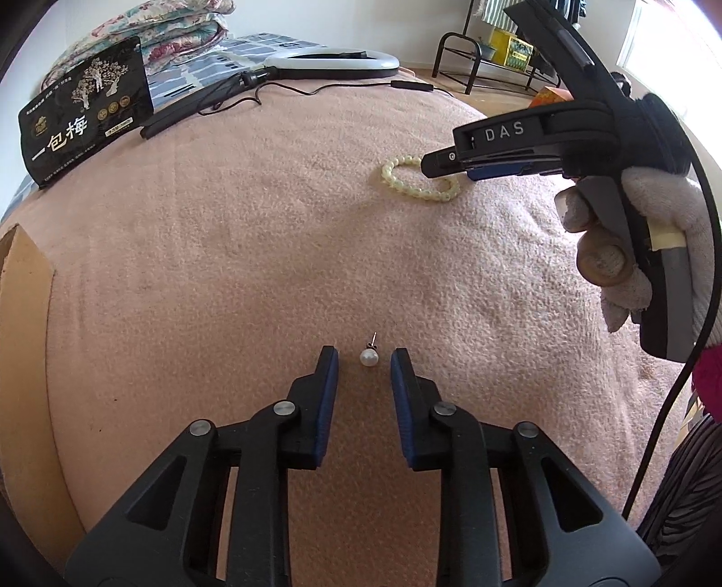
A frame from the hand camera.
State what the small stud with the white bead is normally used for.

It is worn in a pierced ear as jewellery.

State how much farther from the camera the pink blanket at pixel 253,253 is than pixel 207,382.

About 0.043 metres.

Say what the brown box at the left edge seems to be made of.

cardboard

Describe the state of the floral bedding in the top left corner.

folded

